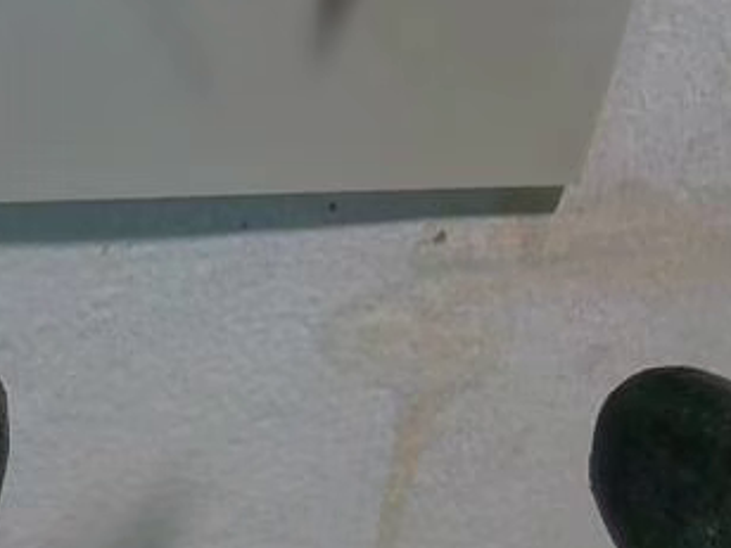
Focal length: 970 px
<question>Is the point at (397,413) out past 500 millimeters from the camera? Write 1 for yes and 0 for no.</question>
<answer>0</answer>
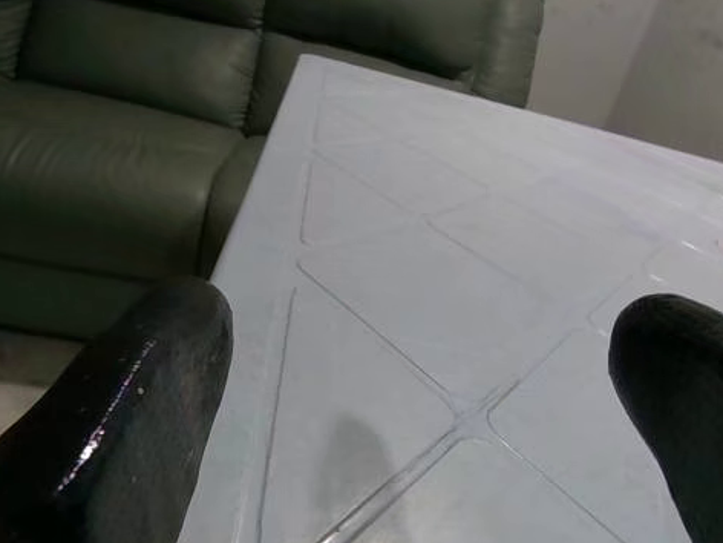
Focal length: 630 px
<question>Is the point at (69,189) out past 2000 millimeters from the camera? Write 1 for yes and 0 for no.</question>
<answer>0</answer>
